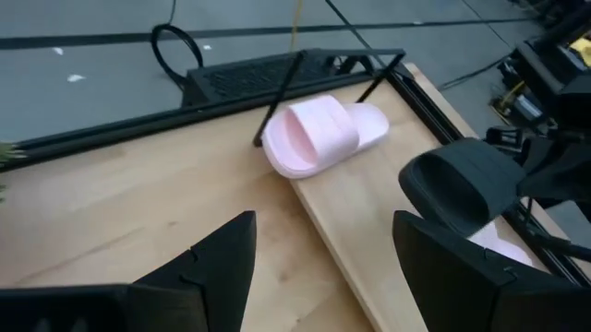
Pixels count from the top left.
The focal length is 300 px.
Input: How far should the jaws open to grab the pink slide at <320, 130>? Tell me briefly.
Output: The pink slide at <320, 130> is roughly 9 centimetres across.
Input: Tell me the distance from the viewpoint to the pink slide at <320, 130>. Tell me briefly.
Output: The distance between the lens and the pink slide at <320, 130> is 38 centimetres.
